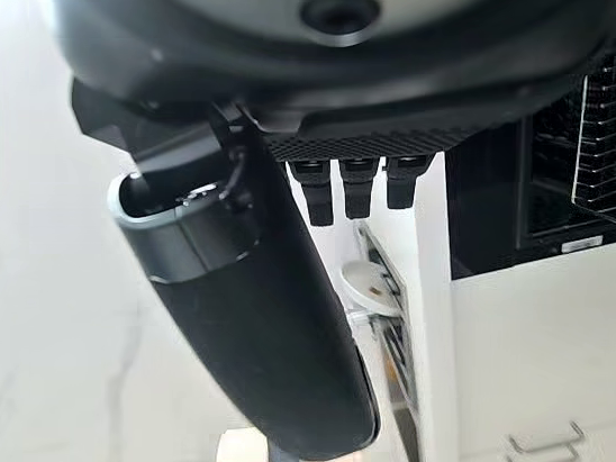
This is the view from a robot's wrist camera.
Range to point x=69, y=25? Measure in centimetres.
4.6 cm or so.
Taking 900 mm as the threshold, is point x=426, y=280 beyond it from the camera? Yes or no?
no
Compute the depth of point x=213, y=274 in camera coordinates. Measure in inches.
I'd estimate 2.4 in.
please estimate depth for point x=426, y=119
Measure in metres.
It's 0.057 m away.
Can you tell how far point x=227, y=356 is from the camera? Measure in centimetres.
Maybe 6.8 cm.
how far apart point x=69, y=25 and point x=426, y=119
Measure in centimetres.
Close to 5.3 cm.
